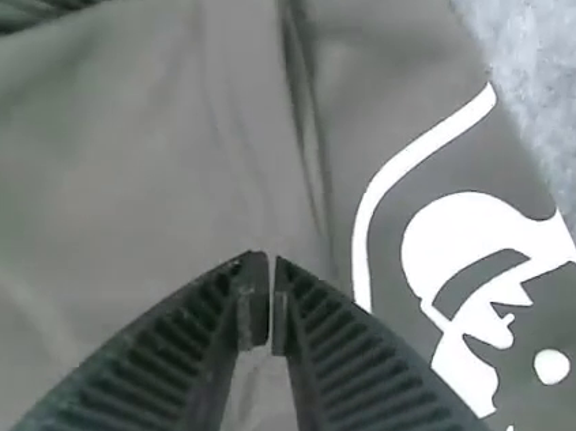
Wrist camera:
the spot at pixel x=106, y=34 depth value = 13.9 centimeters.
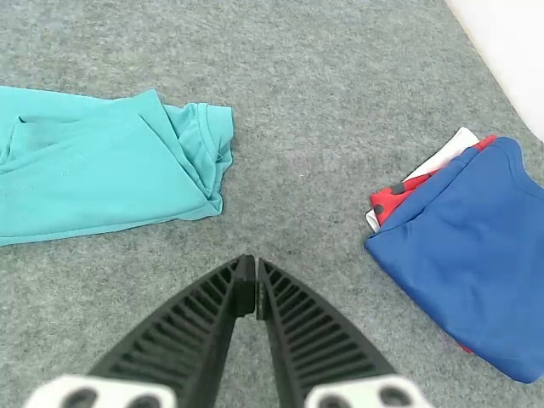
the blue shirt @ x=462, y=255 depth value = 30.2 centimeters.
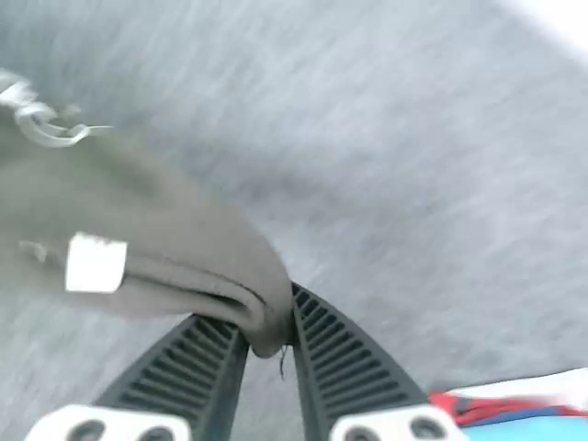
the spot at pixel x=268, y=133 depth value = 31.9 centimeters.
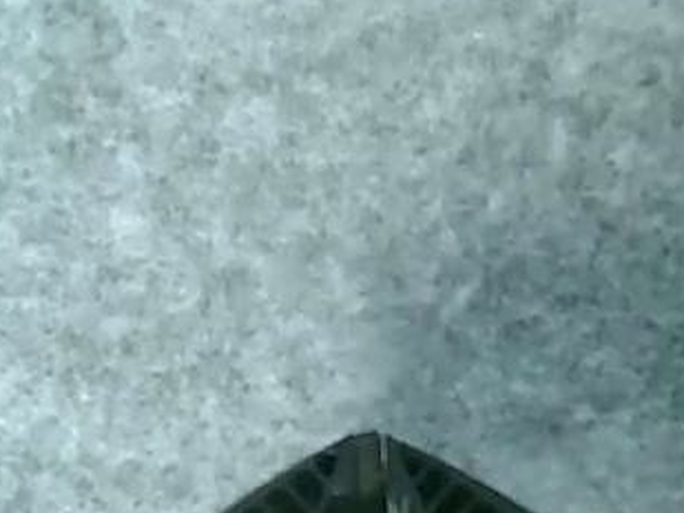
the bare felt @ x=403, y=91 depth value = 11.9 centimeters.
